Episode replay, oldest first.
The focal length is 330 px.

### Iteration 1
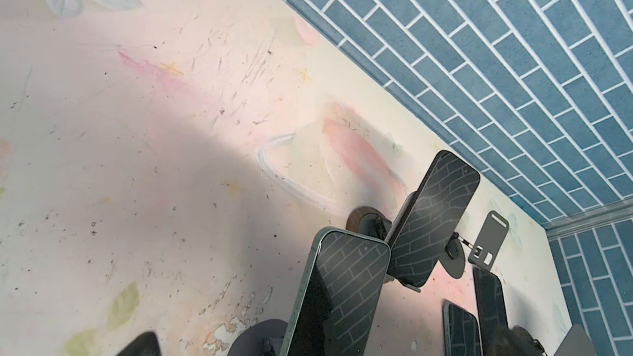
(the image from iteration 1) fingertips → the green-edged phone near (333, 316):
5.9 inches

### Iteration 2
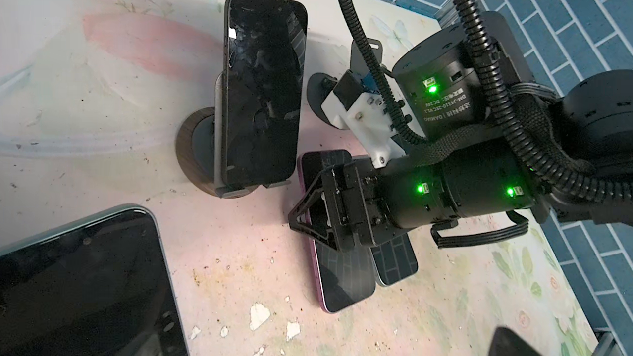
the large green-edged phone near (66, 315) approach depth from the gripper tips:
1.4 inches
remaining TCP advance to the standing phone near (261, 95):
8.2 inches
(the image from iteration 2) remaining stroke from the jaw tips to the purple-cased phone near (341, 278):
7.5 inches

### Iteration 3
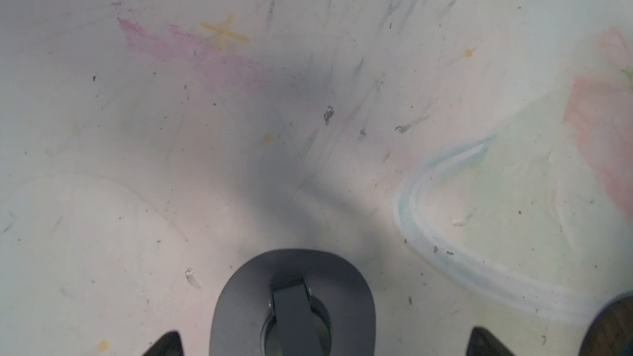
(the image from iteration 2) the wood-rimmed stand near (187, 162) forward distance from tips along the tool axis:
8.5 inches
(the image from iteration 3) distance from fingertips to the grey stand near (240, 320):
3.3 inches
